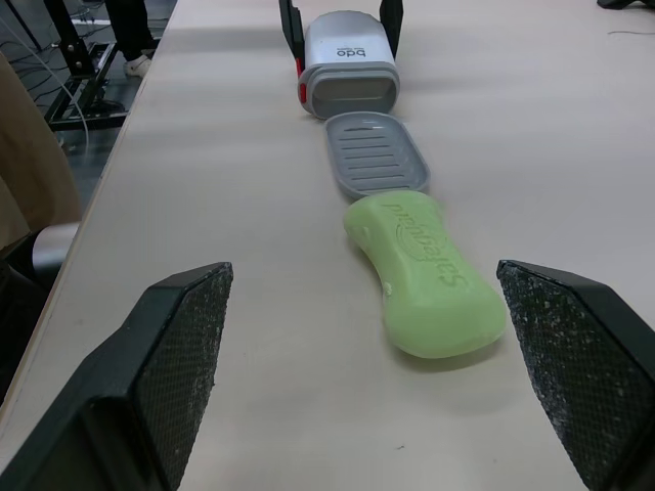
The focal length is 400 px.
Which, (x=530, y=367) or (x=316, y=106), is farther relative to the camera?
(x=316, y=106)

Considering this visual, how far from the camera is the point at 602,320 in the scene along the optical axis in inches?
2.63

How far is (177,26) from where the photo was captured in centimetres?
47.6

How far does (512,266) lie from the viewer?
99 mm

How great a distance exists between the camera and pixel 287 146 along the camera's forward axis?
27.3 cm

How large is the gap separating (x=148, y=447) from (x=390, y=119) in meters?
0.261

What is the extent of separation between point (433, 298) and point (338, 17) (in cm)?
25.7

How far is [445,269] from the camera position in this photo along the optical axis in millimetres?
159

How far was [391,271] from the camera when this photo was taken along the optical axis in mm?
164

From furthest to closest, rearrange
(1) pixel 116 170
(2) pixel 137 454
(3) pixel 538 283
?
(1) pixel 116 170 → (3) pixel 538 283 → (2) pixel 137 454

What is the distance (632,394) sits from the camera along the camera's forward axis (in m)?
0.060

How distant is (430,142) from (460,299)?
0.152 m

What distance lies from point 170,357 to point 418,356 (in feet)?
0.362

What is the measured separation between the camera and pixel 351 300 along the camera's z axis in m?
0.176

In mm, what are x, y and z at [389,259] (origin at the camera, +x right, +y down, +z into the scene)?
(24, 6, 168)

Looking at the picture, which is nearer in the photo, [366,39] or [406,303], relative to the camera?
[406,303]

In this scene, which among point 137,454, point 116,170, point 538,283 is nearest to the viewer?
point 137,454

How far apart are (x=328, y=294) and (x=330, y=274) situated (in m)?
0.012

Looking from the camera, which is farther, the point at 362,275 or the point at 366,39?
the point at 366,39

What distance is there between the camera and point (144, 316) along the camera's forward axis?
68 mm

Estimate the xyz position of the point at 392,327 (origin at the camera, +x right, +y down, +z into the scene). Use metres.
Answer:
(0.023, 0.031, 0.149)

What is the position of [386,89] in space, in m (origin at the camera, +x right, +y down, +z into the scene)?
(0.039, -0.110, 0.285)
